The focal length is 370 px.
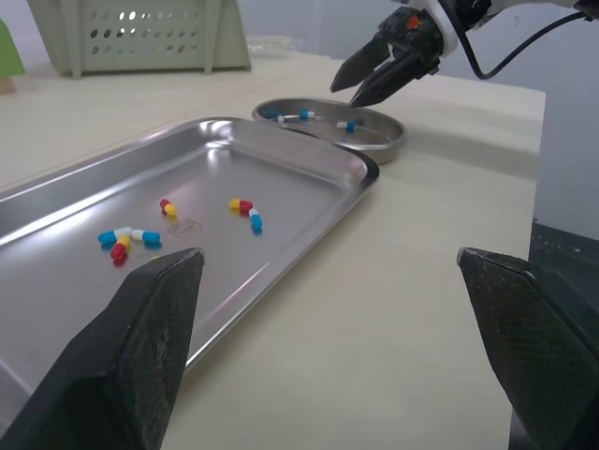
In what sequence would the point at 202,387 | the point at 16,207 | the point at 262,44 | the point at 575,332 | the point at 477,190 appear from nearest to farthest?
the point at 575,332 → the point at 202,387 → the point at 16,207 → the point at 477,190 → the point at 262,44

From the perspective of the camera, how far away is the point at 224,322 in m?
0.177

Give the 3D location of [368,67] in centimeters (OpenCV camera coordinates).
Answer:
(7.2, -17.4, 41.2)

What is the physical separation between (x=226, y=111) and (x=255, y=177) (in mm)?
192

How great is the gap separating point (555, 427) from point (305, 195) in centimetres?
25.1

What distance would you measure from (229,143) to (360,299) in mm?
239

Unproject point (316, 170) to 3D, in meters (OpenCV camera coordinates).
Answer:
(0.012, -0.048, 0.338)

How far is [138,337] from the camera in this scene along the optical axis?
6.2cm

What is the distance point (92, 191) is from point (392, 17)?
322mm

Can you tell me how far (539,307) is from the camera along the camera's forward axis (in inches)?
2.72

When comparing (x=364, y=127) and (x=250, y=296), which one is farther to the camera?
(x=364, y=127)

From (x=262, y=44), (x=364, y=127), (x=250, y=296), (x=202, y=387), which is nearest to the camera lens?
(x=202, y=387)

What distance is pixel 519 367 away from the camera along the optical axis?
3.01 inches

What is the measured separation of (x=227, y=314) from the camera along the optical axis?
18.3 cm

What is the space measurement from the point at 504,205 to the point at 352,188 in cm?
13.4

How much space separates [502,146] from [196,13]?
0.488 metres

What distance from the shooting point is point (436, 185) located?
33.3cm

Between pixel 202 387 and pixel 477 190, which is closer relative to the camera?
pixel 202 387

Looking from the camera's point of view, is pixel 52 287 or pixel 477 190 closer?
pixel 52 287

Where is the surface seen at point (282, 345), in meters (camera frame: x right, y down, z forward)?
(-0.011, 0.061, 0.185)

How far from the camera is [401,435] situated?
0.491 feet

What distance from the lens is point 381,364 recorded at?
0.590 feet

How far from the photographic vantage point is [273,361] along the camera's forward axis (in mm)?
177
